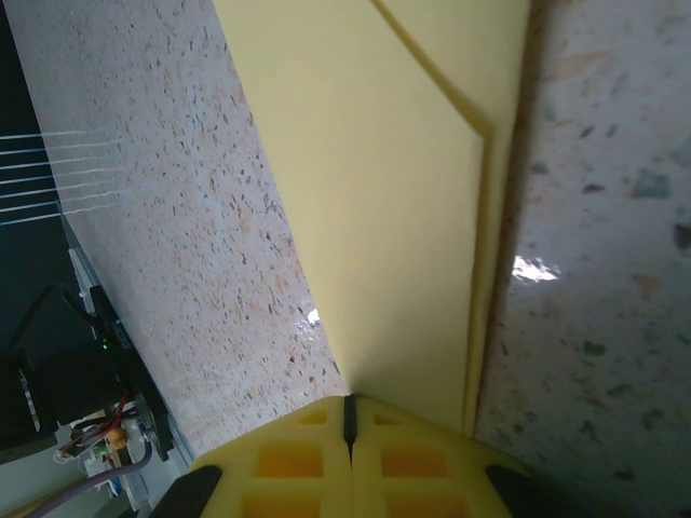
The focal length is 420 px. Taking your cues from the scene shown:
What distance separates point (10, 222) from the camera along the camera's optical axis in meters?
0.549

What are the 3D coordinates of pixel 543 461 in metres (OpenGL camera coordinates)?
(0.028, -0.029, -0.061)

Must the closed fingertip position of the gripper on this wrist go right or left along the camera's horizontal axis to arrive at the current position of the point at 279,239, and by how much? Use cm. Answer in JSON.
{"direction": "left", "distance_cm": 1.8}

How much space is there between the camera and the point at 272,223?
0.105 meters

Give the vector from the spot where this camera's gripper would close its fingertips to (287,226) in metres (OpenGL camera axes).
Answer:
(-0.015, 0.043, -0.006)

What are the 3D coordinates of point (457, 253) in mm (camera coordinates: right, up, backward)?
(16, 1, -61)

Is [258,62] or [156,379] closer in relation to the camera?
[258,62]

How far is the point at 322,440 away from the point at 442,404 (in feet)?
0.070

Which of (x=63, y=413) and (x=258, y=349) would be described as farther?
(x=63, y=413)

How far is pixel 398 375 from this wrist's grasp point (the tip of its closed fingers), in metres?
0.021

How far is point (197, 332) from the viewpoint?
19.0cm

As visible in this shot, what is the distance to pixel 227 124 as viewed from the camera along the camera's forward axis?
110 mm

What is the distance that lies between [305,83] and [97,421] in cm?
41.3

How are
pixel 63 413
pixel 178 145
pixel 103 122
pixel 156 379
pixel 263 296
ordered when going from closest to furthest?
pixel 263 296 → pixel 178 145 → pixel 103 122 → pixel 156 379 → pixel 63 413

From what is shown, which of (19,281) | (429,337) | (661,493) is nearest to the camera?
(661,493)

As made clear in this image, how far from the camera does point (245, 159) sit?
0.351 ft

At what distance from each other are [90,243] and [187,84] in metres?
0.356

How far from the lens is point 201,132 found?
0.406 feet

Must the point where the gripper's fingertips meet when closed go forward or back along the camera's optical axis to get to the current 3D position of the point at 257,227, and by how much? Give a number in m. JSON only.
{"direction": "forward", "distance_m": 0.019}

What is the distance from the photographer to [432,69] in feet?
0.180

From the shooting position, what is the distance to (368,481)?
58 mm

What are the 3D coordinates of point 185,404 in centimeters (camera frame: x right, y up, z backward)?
(-10.0, -8.7, -26.1)

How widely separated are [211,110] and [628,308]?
0.353 ft

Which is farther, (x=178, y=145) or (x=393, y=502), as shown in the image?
(x=178, y=145)

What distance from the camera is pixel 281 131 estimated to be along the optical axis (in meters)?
0.087

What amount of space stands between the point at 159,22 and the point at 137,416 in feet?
1.288
